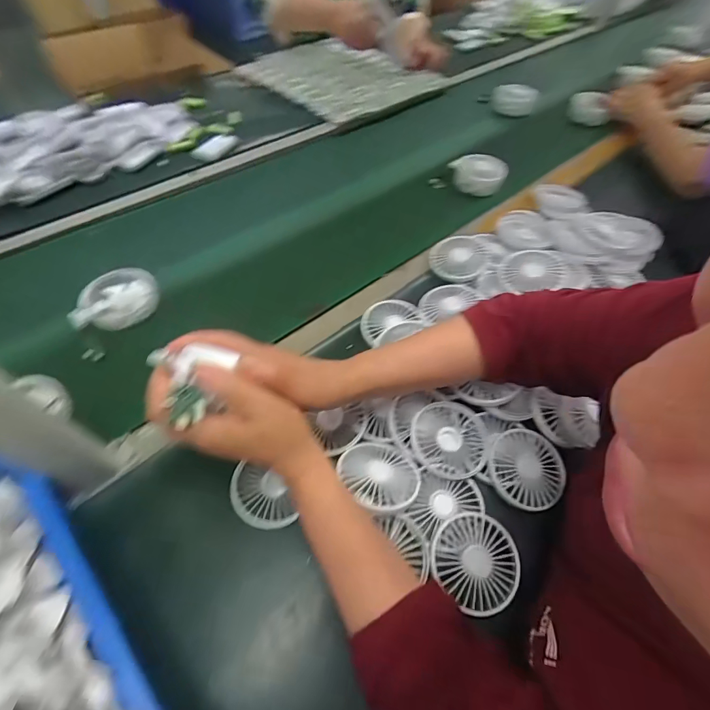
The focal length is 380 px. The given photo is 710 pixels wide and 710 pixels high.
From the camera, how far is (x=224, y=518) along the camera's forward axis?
40.1cm

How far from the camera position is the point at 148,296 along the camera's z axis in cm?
53.5

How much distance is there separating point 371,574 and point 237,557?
0.165 m

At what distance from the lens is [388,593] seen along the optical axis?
28.7cm

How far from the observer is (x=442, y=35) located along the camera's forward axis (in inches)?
45.37

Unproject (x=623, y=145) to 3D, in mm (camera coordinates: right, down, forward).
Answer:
(584, -456, 827)

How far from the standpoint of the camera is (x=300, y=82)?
92.3 centimetres

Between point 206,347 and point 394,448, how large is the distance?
0.238m

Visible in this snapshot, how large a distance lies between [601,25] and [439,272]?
135.0 cm

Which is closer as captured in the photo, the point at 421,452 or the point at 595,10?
the point at 421,452

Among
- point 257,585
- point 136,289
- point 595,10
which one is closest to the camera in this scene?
point 257,585

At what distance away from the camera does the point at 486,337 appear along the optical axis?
1.235ft

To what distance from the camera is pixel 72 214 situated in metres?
0.660

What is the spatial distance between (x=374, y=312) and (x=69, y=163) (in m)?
0.635

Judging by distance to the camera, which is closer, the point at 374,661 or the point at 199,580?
the point at 374,661

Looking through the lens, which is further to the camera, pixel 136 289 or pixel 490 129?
pixel 490 129

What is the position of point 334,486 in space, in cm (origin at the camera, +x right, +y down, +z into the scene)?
(-1.7, 10.8, 31.1)

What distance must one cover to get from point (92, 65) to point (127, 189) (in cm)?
104.3

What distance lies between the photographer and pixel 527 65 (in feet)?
3.434

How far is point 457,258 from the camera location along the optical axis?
1.913ft

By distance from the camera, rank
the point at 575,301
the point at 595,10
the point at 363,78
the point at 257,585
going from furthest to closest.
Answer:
the point at 595,10, the point at 363,78, the point at 257,585, the point at 575,301

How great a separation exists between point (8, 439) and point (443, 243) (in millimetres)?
560

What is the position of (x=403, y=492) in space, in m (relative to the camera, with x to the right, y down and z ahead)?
(0.049, 0.139, 0.384)
